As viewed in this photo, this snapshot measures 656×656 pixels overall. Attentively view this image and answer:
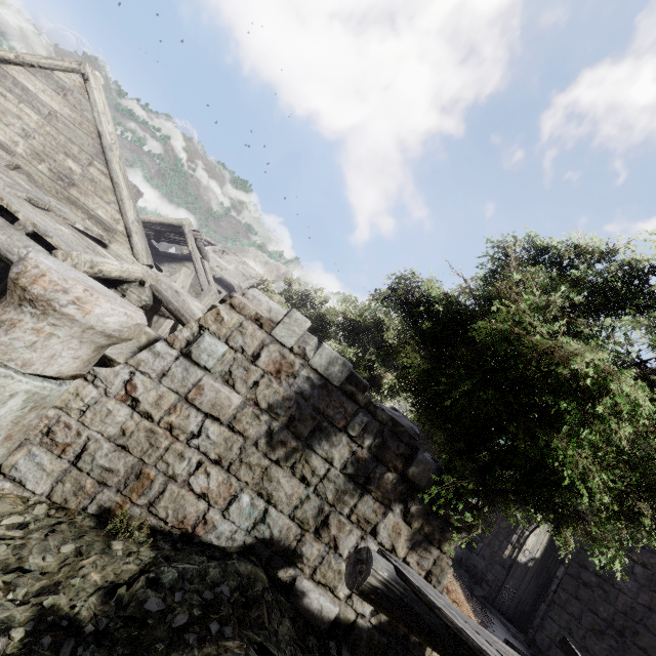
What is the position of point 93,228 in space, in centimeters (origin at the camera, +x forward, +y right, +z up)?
(798, -570, 243)

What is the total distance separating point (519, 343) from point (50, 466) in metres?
5.28

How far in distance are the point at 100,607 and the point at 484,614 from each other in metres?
10.6

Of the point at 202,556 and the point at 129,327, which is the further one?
the point at 202,556

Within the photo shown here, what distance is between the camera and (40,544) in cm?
304

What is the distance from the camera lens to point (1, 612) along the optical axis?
2.39 metres

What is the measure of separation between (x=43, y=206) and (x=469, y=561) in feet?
54.6

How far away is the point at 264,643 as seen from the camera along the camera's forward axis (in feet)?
10.6

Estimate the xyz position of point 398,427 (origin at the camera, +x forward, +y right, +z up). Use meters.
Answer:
(4.56, 0.98, -1.39)

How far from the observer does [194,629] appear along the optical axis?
286 centimetres

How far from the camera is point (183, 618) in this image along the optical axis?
9.09ft

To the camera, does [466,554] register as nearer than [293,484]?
No

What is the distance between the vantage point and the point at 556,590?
30.9 ft

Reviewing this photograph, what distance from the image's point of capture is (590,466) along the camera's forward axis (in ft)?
10.3

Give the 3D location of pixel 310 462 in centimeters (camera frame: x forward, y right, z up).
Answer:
(429, -23, -176)

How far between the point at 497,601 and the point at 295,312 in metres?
12.8

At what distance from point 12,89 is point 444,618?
12913 millimetres

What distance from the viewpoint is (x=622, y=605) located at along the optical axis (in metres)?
8.14

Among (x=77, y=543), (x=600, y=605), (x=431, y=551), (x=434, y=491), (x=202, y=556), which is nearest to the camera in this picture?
(x=77, y=543)

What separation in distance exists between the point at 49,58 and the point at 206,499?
11186 mm

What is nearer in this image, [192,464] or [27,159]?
[192,464]

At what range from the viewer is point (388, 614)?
90.7 inches

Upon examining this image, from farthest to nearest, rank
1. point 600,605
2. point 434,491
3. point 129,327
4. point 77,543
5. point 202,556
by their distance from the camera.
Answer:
point 600,605 → point 434,491 → point 202,556 → point 77,543 → point 129,327
